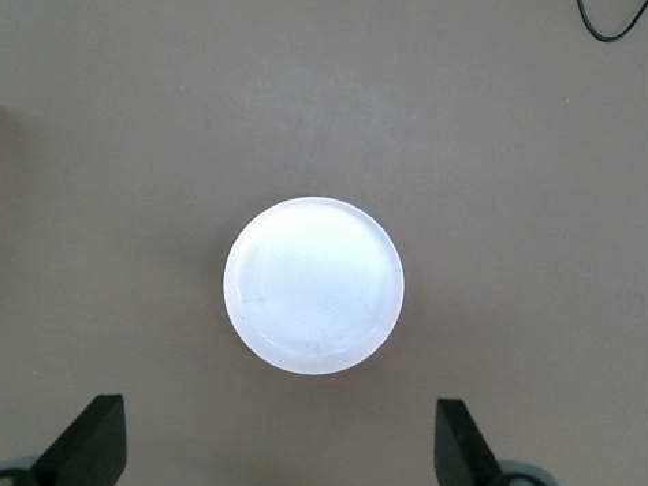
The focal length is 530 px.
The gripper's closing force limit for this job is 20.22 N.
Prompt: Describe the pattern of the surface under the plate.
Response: plain, no obvious pattern

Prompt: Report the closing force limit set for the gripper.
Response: 20.22 N

Prompt: please estimate depth for the spot at column 267, row 299
Use a full sentence.
Response: The spot at column 267, row 299 lies at roughly 560 mm from the camera.

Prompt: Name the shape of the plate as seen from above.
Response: round

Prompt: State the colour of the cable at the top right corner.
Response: black

